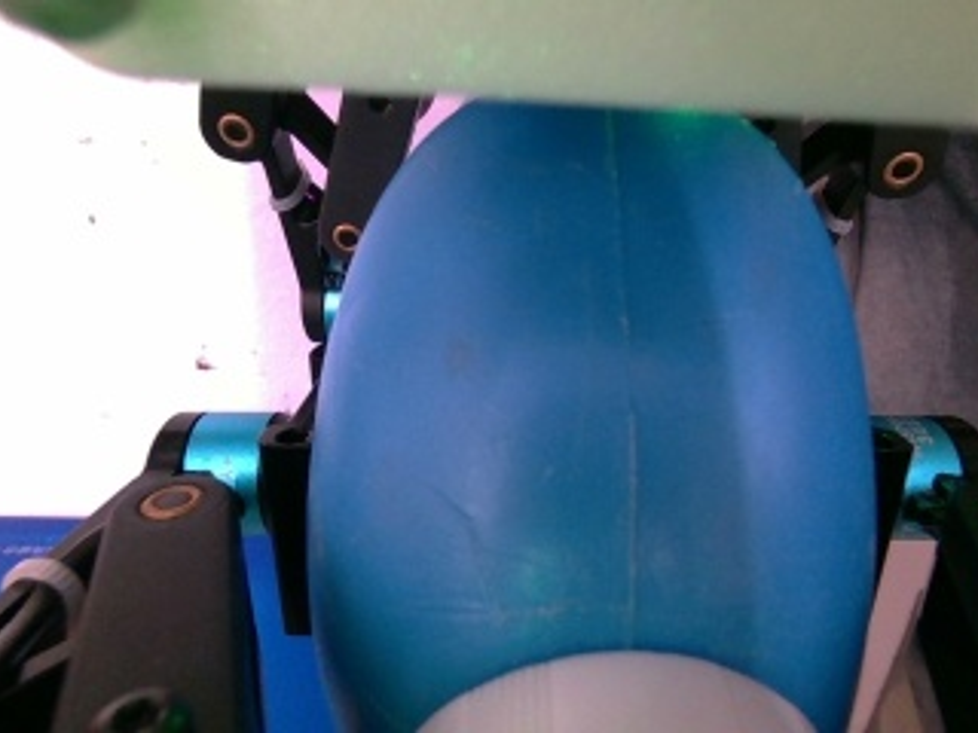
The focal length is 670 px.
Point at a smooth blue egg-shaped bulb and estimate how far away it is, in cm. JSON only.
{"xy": [591, 471], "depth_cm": 6.2}
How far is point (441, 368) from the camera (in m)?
0.066
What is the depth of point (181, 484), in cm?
7.7
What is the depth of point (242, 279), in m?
0.288
